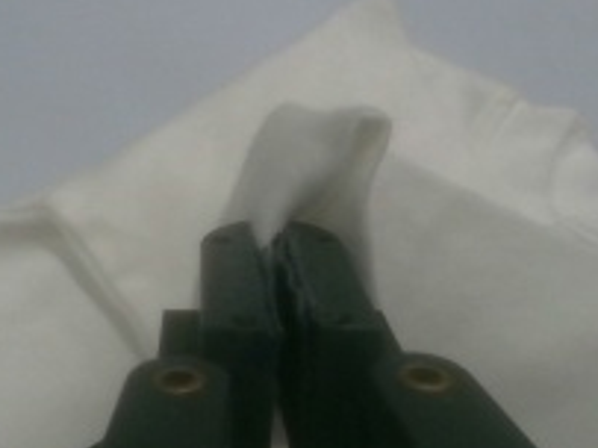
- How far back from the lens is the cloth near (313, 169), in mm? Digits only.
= 119
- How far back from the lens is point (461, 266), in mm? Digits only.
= 177
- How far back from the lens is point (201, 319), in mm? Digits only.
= 79
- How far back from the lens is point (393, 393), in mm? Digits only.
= 70
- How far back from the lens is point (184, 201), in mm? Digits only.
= 168
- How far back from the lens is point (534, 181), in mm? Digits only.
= 197
